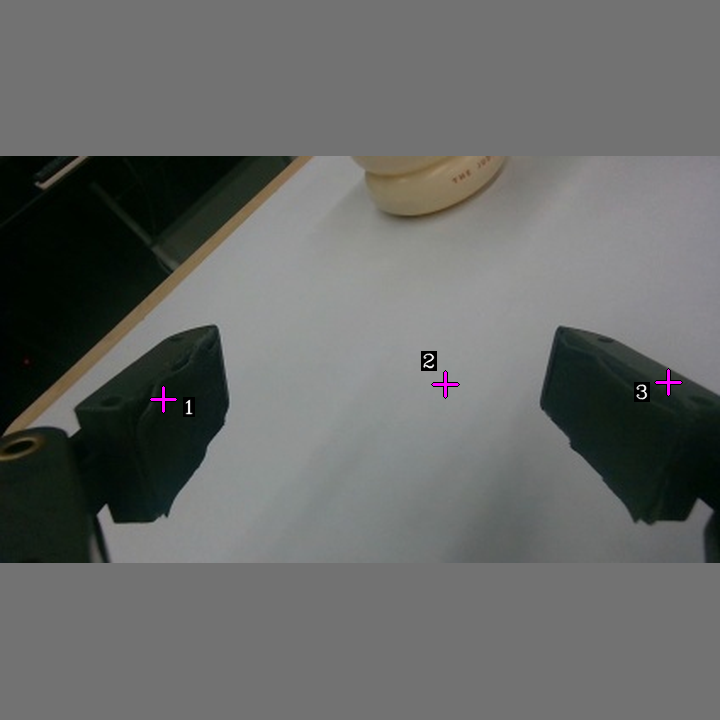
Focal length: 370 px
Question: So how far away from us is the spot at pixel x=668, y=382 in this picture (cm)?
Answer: 6.8 cm

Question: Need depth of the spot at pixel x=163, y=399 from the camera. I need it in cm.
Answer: 7.1 cm

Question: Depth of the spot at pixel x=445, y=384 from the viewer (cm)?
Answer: 17.2 cm

